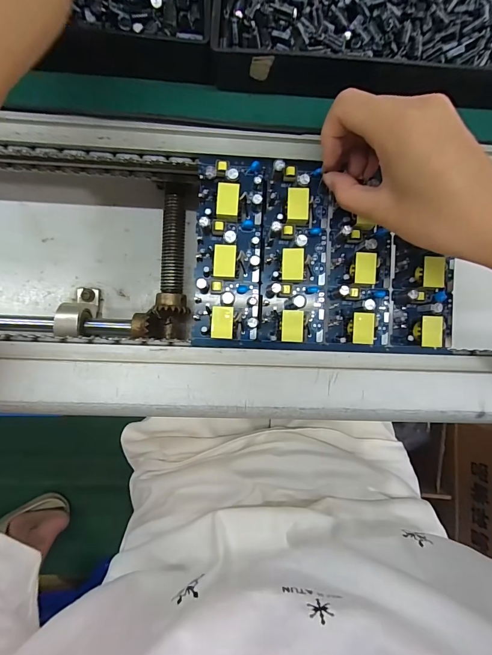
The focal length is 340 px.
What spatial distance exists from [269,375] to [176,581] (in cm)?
23.2

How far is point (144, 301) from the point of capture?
13.66 inches

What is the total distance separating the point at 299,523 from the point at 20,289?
0.354 m

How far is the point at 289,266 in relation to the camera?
23.5cm

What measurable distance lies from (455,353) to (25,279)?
0.391 m

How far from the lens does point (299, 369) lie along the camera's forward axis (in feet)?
0.785

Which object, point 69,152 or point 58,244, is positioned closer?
point 69,152

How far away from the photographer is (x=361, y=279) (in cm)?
23.7

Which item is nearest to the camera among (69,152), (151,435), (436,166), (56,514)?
(436,166)

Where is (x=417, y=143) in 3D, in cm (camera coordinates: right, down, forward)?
(8.5, -9.1, 16.9)

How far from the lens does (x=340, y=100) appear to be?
0.190 meters

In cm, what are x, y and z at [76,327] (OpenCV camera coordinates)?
(-14.5, 0.0, 29.3)

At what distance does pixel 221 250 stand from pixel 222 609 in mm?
237

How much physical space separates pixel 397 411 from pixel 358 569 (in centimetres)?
12.9

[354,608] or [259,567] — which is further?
[259,567]

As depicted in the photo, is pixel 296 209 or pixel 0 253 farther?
pixel 0 253

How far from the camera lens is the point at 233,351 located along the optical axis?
0.242 meters

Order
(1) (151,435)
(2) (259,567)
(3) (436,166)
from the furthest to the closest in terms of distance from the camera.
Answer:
(1) (151,435)
(2) (259,567)
(3) (436,166)

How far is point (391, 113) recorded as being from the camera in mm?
173

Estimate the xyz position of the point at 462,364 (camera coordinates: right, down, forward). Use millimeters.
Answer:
(159, 27, 252)

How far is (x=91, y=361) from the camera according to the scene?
23.6 cm

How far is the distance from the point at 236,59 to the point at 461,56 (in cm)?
15.2

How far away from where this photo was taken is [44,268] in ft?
1.123
